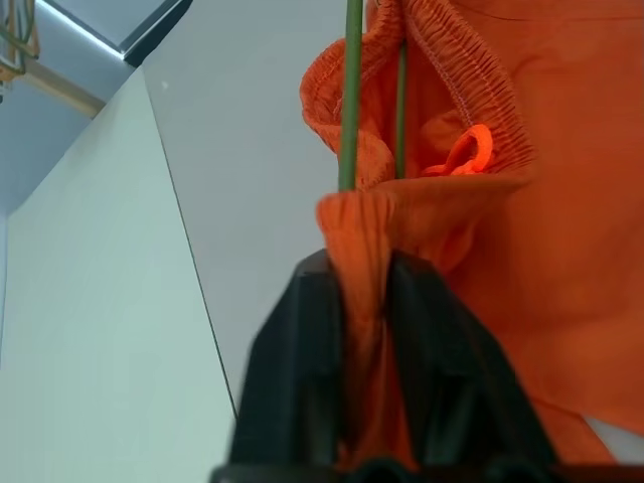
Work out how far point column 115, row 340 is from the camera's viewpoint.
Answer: 0.41 m
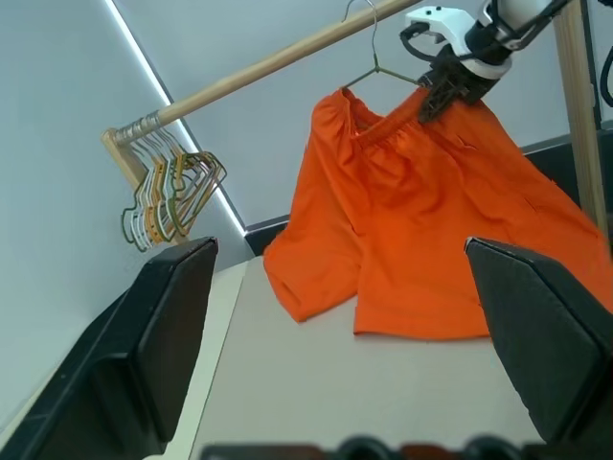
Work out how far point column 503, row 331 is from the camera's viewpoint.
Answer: 0.09 m
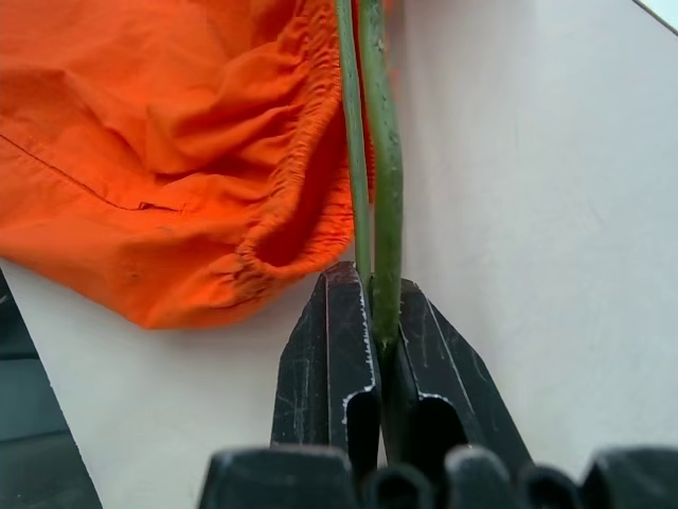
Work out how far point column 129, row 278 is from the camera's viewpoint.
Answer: 0.13 m
